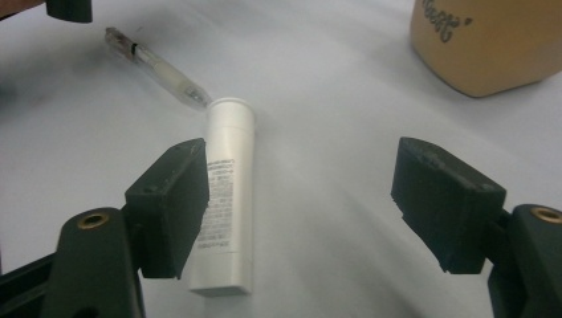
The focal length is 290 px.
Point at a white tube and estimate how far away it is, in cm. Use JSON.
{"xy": [222, 261], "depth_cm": 10.4}
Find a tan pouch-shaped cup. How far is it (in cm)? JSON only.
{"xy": [487, 43], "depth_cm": 12.7}
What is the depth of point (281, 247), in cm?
12.1
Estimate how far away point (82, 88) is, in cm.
21.3
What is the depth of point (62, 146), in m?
0.180
